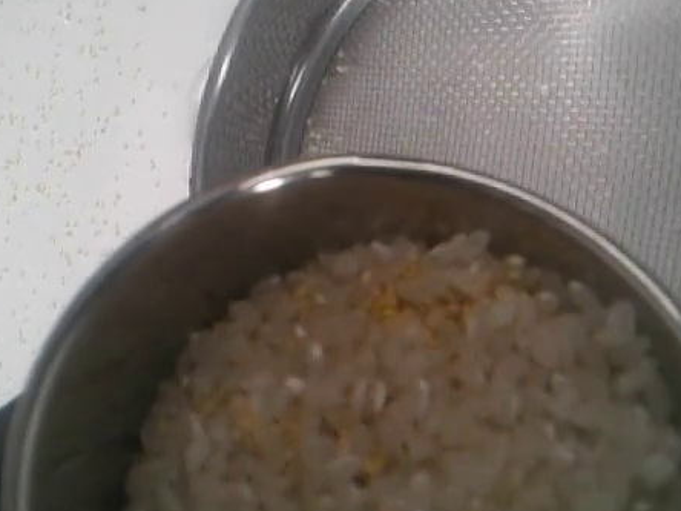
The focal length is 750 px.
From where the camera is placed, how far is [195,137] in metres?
0.255

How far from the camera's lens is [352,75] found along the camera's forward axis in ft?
0.887

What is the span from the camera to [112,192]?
0.360 meters

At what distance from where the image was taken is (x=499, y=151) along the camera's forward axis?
0.240 m

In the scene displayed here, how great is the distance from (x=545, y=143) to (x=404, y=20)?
0.067 m

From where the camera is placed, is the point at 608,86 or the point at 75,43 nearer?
the point at 608,86

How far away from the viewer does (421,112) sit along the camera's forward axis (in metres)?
0.256

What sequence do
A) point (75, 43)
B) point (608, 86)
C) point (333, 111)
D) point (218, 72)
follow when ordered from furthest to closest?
1. point (75, 43)
2. point (333, 111)
3. point (218, 72)
4. point (608, 86)

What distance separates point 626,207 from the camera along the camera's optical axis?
0.220 meters

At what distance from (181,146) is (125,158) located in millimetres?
37

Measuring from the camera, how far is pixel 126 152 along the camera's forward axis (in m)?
0.355

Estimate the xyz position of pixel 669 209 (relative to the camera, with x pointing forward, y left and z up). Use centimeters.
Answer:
(21.3, -9.3, 1.3)

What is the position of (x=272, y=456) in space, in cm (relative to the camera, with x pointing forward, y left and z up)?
(8.4, 0.7, -2.2)

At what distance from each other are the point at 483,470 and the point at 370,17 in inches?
8.41

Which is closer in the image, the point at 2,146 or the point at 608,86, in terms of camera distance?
the point at 608,86

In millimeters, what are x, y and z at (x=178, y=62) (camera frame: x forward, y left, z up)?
(333, 72, 86)

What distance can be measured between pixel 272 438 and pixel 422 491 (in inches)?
0.74

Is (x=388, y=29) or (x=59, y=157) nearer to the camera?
(x=388, y=29)

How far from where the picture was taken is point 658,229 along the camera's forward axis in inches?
8.46

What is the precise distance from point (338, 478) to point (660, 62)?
0.179 m

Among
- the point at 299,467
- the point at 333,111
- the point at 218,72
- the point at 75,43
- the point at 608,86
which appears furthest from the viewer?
the point at 75,43

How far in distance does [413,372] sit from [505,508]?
0.020 metres

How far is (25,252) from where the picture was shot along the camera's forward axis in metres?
0.400
